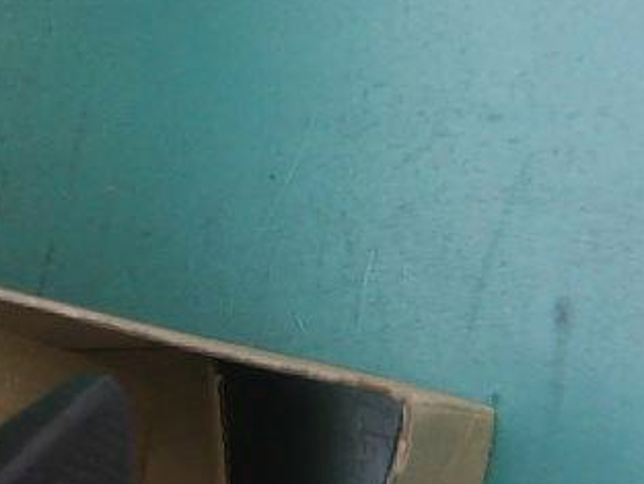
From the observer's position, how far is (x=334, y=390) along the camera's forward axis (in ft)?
1.201

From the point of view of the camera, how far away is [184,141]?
397 mm

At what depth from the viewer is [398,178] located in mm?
375

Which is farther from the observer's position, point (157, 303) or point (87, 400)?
point (157, 303)

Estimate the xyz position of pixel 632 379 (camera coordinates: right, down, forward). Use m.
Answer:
(0.106, 0.048, 0.343)

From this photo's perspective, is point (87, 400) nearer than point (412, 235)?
Yes

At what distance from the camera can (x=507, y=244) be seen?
36.2 cm

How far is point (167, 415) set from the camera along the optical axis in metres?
0.378

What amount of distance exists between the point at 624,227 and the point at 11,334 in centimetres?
20.5

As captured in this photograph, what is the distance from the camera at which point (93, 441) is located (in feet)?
0.373

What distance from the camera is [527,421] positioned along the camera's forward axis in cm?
34.9

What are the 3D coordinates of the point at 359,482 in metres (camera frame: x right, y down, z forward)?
(0.013, 0.083, 0.359)

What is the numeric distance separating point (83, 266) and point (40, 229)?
23 millimetres

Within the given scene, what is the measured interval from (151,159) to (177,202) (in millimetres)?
21

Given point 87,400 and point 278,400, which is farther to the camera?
point 278,400

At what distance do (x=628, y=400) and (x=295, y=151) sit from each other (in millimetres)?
152

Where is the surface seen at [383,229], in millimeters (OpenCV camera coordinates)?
(23, -4, 373)

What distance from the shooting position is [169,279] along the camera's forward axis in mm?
388

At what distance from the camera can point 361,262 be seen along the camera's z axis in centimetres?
37.3

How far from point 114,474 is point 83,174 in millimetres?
296

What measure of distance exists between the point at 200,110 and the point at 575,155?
0.144 meters
